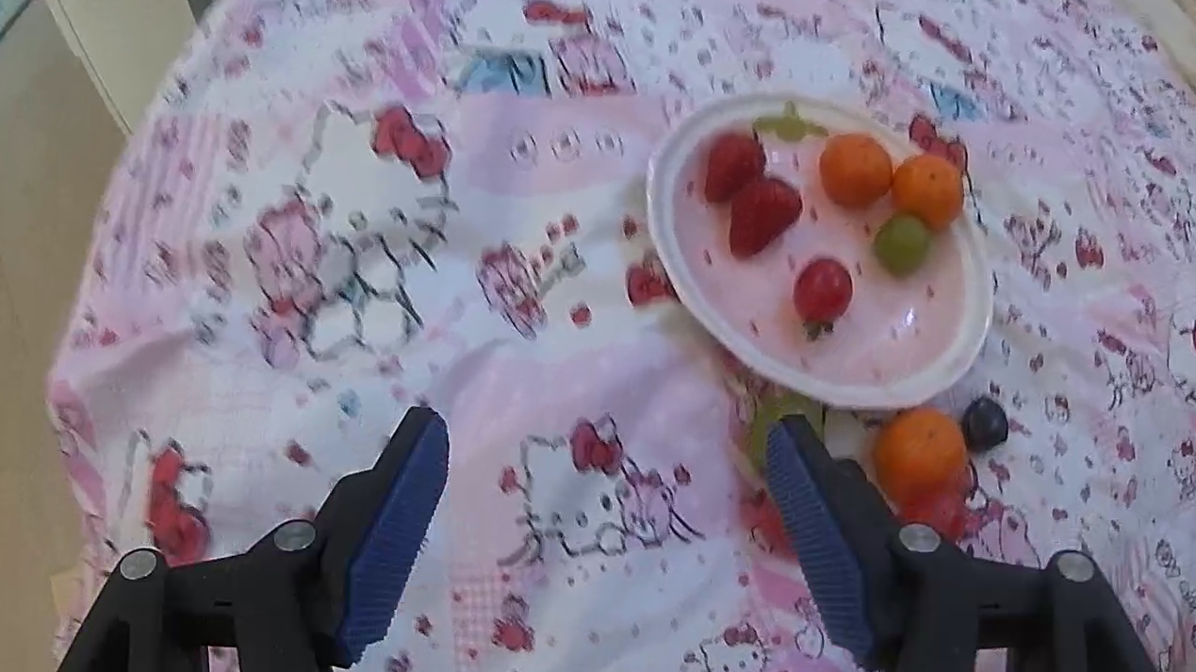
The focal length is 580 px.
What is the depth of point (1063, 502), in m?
0.204
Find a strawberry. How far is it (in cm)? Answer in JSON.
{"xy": [766, 205], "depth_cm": 27.8}
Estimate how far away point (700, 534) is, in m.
0.208
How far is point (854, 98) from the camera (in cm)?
34.6
